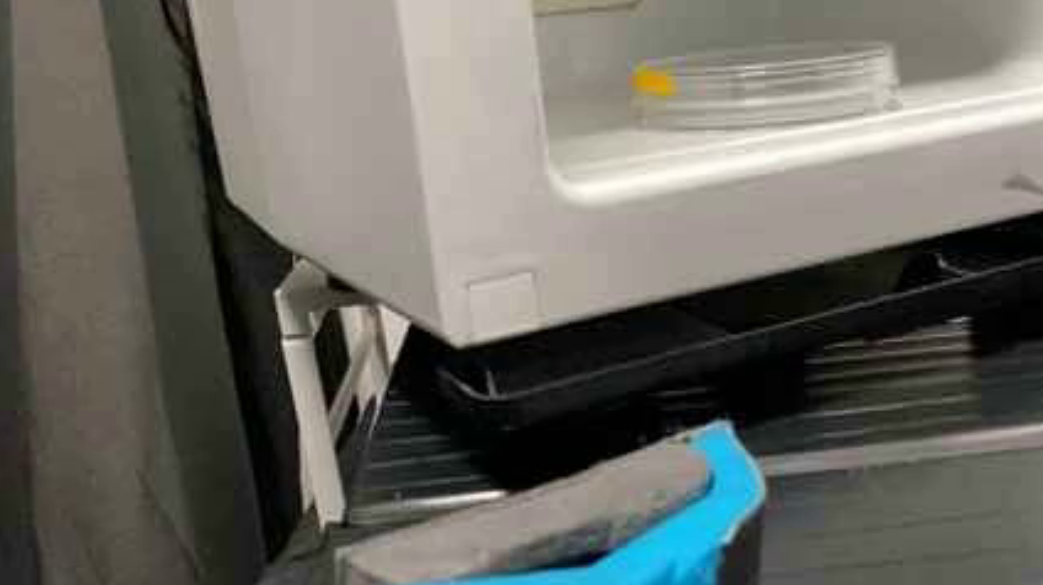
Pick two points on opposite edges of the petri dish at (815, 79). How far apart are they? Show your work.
Actual size: about 8.8 cm
Opposite edges: (633, 93), (895, 77)
Size in the image = sqrt((895 - 633)^2 + (93 - 77)^2) = 262 px
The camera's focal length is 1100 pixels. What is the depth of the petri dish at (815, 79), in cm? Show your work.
Depth = focal length * actual size / size in the image = 1100 * 8.8 / 262 = 36.9 cm
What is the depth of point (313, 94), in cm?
30.9
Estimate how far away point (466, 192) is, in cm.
26.1
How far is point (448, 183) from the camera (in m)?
0.258
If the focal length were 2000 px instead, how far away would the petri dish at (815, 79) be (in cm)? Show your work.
Depth = focal length * actual size / size in the image = 2000 * 8.8 / 262 = 67.2 cm
